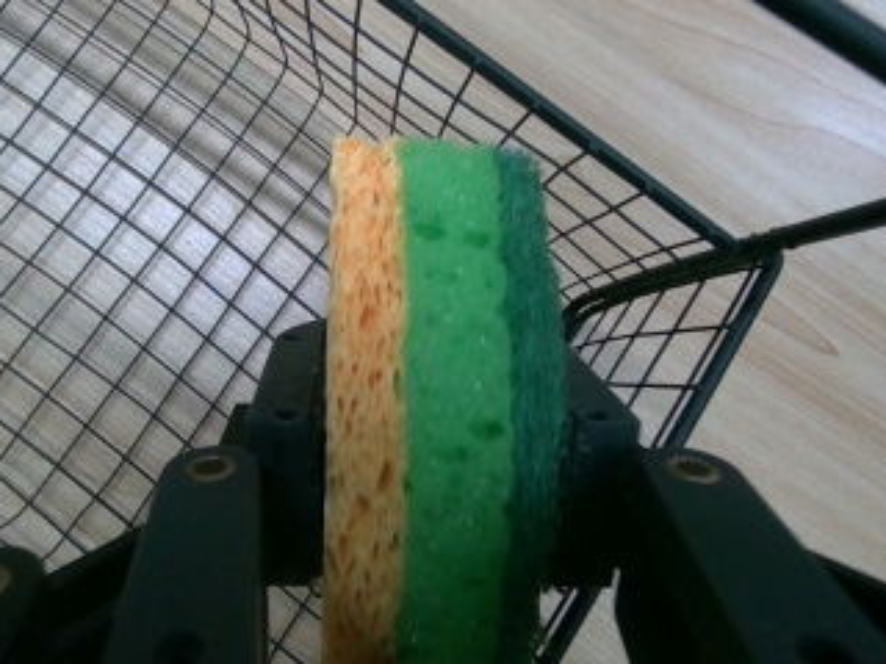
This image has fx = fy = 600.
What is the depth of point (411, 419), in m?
0.064
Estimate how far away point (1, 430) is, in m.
0.161
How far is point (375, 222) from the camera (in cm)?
7.0
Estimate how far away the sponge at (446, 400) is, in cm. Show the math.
Real size ≈ 2.6 cm
Edges: (327, 399), (559, 401)
Apparent size = √((559 − 327)² + (401 − 399)²) = 232 px
Distance from the camera = focal length × real size ÷ apparent size = 600 × 2.6 ÷ 232 = 6.7 cm
